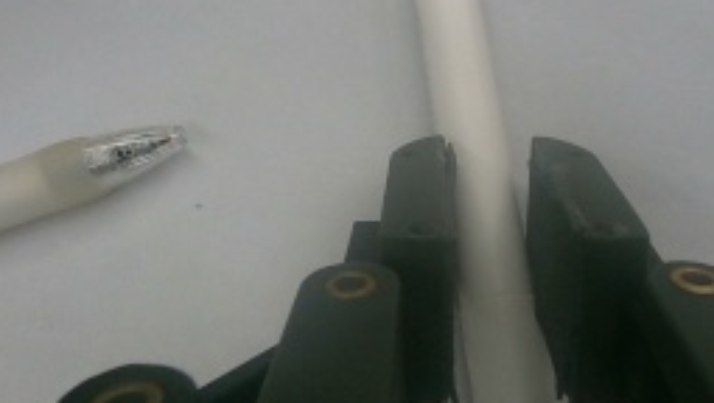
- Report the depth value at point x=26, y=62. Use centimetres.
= 13.5
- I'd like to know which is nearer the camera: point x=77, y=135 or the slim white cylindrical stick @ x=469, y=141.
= slim white cylindrical stick @ x=469, y=141
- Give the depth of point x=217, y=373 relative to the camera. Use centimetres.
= 10.6
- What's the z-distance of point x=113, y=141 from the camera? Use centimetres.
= 11.6
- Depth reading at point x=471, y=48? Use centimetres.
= 11.8
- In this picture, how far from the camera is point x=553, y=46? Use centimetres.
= 12.0
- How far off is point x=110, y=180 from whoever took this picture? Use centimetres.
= 11.6
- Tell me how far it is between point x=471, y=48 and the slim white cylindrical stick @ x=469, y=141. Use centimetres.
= 2.8
